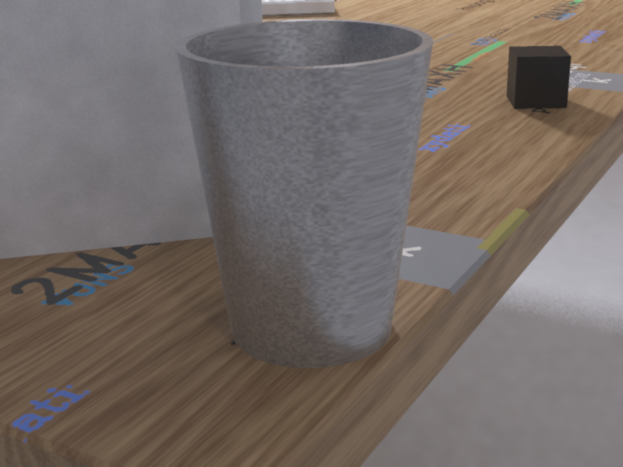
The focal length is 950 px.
Q: The cup at (x=307, y=177) and the block at (x=538, y=77): which of them is farther from the lens?
A: the block
Q: The spot at pixel (x=59, y=52) and the spot at pixel (x=588, y=459): which of them is farther from the lens?
A: the spot at pixel (x=588, y=459)
Q: The spot at pixel (x=67, y=147) and the spot at pixel (x=227, y=258): which of them is farther from the lens?
A: the spot at pixel (x=67, y=147)
Q: The spot at pixel (x=242, y=216) and the spot at pixel (x=71, y=207): which of them is farther from the lens?
A: the spot at pixel (x=71, y=207)
Q: I'd like to know the distance between the block at (x=538, y=77) and the cup at (x=307, y=177). In centimeters, please.
A: 34.2 cm
